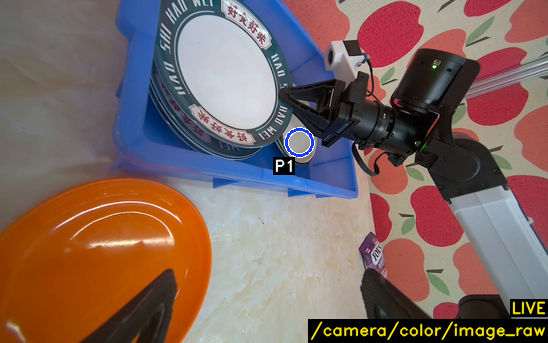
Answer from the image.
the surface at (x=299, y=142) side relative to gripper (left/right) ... Right.
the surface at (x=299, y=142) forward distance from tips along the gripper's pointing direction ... 12 inches.
